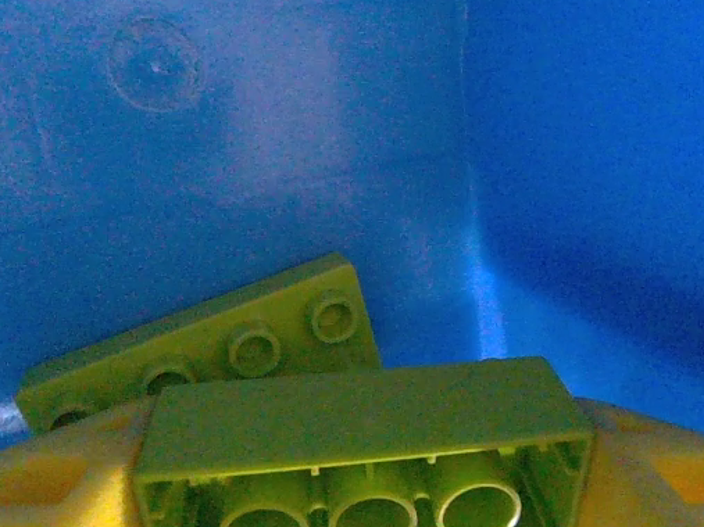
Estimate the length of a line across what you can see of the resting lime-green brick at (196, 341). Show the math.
Real span ≈ 6.2 cm
Endpoints: (25, 375), (364, 308)
Apparent span = √((364 − 25)² + (375 − 308)²) = 346 px
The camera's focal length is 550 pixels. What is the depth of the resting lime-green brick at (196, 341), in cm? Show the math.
Distance from the camera = focal length × real span ÷ apparent span = 550 × 6.2 ÷ 346 = 9.9 cm
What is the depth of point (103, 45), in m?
0.092
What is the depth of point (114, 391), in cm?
9.5
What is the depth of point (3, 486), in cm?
6.6
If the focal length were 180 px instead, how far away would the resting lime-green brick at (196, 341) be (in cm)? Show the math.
Distance from the camera = focal length × real span ÷ apparent span = 180 × 6.2 ÷ 346 = 3.2 cm
